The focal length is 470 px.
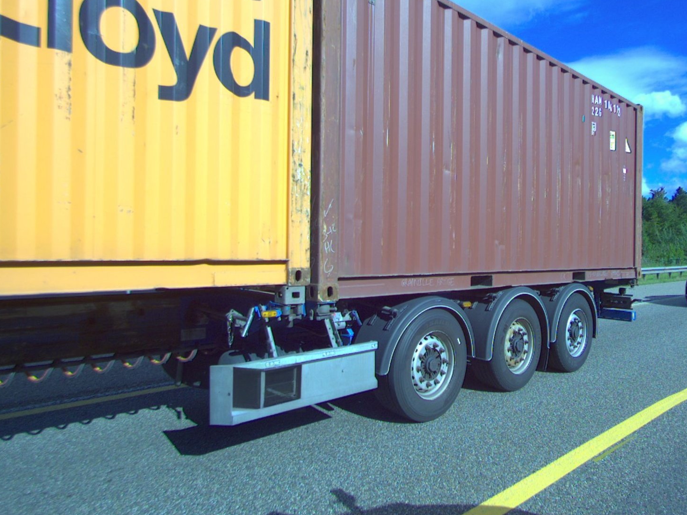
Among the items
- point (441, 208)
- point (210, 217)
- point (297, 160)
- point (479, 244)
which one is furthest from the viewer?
point (479, 244)

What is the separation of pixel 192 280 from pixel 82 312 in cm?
109

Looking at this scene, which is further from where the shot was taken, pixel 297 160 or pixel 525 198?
pixel 525 198

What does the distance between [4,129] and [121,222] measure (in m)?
0.64

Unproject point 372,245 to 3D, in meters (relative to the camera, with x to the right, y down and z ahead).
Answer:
(0.23, -0.09, 3.65)

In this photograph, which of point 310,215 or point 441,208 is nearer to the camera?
point 310,215

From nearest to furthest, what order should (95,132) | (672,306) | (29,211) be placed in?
(29,211) < (95,132) < (672,306)

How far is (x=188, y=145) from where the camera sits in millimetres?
2764

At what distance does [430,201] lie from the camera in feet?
13.3

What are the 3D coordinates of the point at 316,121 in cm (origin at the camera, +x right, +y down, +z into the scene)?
(-18, -92, 328)

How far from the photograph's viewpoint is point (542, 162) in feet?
17.0

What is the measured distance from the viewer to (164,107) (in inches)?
106

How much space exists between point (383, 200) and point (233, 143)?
1.30 meters

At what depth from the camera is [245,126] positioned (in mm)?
2973

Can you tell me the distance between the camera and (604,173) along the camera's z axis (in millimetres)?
6141

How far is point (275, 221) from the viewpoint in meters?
3.12

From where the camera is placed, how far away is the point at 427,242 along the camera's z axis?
404cm

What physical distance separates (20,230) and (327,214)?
1.78 meters

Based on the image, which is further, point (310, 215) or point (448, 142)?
point (448, 142)

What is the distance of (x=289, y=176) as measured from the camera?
3231 mm

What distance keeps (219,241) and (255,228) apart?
26cm

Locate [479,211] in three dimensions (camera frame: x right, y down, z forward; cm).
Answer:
(132, -43, 446)

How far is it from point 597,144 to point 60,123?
5994 millimetres
